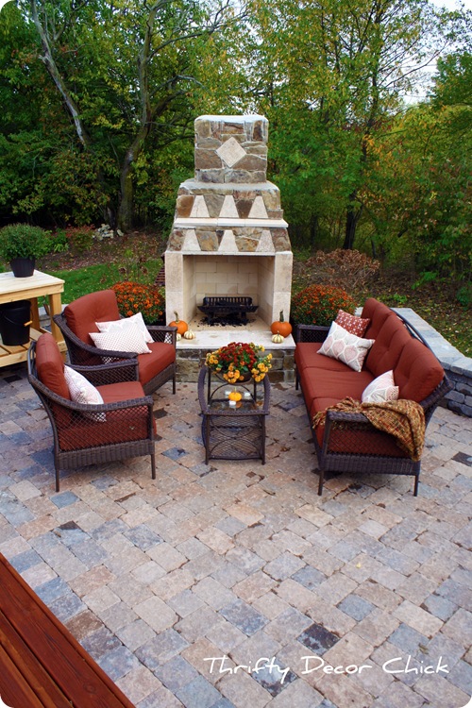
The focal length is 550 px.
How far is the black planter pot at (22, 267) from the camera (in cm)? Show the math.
Edge pixels: (10, 266), (35, 266)
Physical size ≈ 30.7 cm
Size in the image = 35 − 10 = 25 px
Distance from the camera = focal length × physical size ÷ size in the image = 550 × 30.7 ÷ 25 = 675.4 cm
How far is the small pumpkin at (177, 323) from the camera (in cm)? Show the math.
Edge pixels: (173, 313), (188, 328)
Physical size ≈ 26.1 cm
Size in the image = √((188 − 173)² + (328 − 313)²) = 21 px
Distance from the camera = focal length × physical size ÷ size in the image = 550 × 26.1 ÷ 21 = 683.6 cm
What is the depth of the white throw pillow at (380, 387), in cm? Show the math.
Edge pixels: (361, 394), (399, 394)
Physical size ≈ 31.4 cm
Size in the image = 399 − 361 = 38 px
Distance from the camera = focal length × physical size ÷ size in the image = 550 × 31.4 ÷ 38 = 454.5 cm
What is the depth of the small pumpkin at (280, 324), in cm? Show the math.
Edge pixels: (282, 310), (283, 337)
Physical size ≈ 33.1 cm
Size in the image = √((283 − 282)² + (337 − 310)²) = 27 px
Distance from the camera = focal length × physical size ÷ size in the image = 550 × 33.1 ÷ 27 = 674.3 cm
